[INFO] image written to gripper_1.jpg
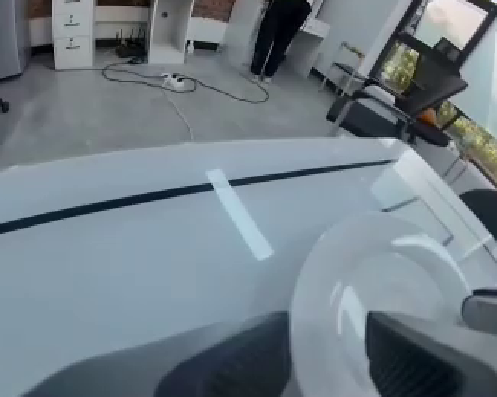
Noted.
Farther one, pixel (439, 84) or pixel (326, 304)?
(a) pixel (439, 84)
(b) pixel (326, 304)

a

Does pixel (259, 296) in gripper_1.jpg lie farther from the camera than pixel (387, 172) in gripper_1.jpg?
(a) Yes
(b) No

b

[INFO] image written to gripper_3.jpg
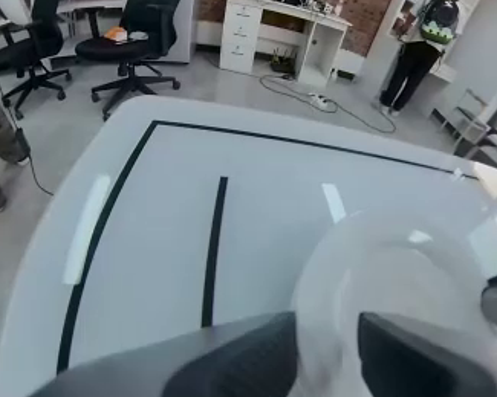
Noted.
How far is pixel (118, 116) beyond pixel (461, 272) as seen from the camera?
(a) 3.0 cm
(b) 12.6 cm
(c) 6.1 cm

b

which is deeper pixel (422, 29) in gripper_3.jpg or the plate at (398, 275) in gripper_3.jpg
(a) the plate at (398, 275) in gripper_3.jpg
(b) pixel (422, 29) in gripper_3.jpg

b

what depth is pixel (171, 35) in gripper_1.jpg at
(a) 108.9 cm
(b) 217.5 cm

b

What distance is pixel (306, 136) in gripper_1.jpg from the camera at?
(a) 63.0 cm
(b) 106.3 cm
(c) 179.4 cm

c

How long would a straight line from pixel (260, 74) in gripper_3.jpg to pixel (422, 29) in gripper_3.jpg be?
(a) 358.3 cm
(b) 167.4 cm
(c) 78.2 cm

b

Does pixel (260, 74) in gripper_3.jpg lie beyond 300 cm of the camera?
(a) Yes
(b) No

b

